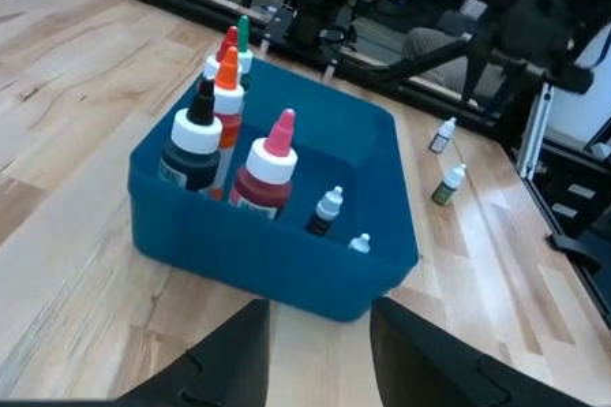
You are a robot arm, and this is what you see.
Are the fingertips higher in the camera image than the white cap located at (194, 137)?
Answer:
no
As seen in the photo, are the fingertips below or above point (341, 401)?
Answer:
above
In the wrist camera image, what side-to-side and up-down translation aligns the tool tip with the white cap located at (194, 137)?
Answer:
left 6.1 cm; up 2.7 cm
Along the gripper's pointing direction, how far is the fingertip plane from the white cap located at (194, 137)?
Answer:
around 15.7 cm
